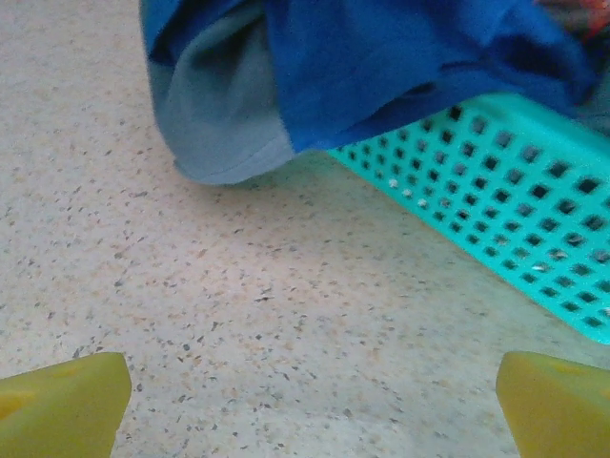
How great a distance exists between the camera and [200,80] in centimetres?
15.4

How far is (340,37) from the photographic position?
0.404 feet

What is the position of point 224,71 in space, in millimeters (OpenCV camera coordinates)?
(-33, -65, 150)

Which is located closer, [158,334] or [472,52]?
[472,52]

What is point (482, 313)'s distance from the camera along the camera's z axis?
19.1 centimetres

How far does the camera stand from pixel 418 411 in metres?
0.16

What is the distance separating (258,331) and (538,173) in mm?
135

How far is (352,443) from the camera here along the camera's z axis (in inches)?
5.96

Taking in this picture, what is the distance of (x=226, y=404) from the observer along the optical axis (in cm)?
15.7

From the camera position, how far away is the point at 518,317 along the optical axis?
7.55 inches

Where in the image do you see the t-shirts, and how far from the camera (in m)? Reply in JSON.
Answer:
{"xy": [400, 67], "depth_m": 0.116}

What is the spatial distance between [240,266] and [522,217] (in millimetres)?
136

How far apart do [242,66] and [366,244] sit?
0.11 metres

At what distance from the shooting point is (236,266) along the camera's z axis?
19.8cm

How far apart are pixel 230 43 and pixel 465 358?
17.4 cm

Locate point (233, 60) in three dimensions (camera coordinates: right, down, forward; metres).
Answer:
(-0.029, -0.069, 0.148)

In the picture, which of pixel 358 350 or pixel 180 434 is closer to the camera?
pixel 180 434

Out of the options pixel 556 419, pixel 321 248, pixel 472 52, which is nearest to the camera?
pixel 556 419

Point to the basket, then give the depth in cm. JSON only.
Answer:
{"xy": [515, 181], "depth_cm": 15.1}
